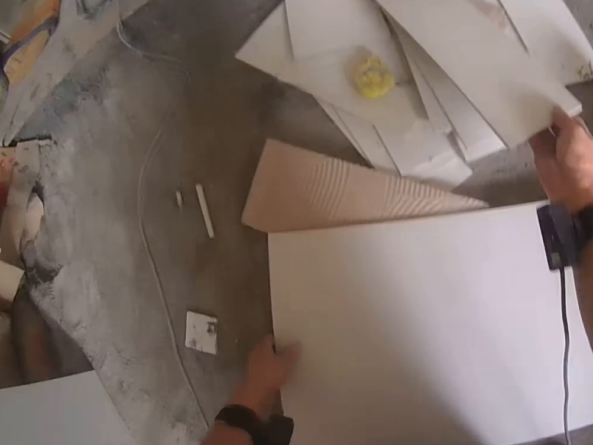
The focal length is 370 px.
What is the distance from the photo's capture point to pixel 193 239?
67.7 cm

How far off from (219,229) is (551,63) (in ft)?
2.285

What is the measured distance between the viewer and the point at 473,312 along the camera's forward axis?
0.442 m

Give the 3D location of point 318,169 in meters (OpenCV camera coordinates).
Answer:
(0.036, -0.087, 0.596)

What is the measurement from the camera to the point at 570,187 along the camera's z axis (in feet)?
1.035

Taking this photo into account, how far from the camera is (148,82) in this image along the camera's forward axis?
0.783m

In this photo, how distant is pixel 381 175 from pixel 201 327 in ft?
1.386

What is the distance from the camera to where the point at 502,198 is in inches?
20.92

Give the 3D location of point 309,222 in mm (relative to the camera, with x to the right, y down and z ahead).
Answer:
(22, 1, 594)

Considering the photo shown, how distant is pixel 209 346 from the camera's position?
2.063 feet

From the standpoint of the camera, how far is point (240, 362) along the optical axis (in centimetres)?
59.6

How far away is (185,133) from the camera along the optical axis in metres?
0.725

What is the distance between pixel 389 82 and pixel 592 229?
1.318ft

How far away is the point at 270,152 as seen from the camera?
620mm

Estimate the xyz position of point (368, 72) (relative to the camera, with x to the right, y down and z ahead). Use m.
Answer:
(0.114, -0.249, 0.564)
